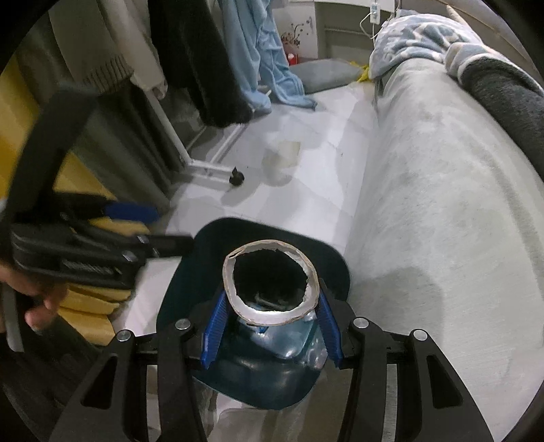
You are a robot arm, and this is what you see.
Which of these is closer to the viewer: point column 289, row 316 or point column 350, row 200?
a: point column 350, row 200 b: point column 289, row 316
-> b
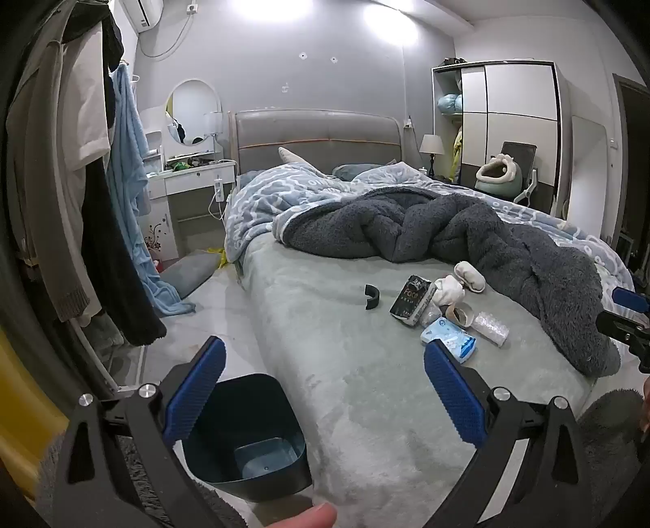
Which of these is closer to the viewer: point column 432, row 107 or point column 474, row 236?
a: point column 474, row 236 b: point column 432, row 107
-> a
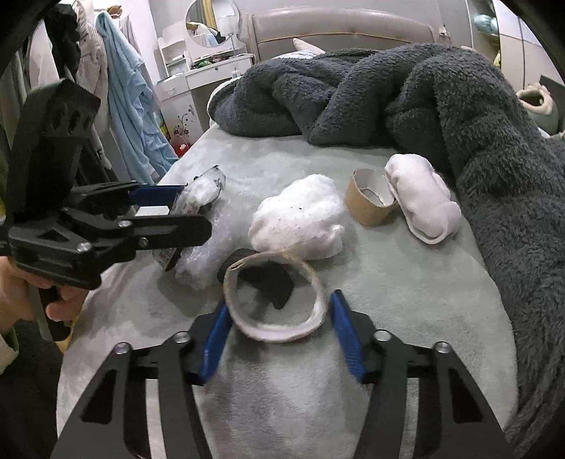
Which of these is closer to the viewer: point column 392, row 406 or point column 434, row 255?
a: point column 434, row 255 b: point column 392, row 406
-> b
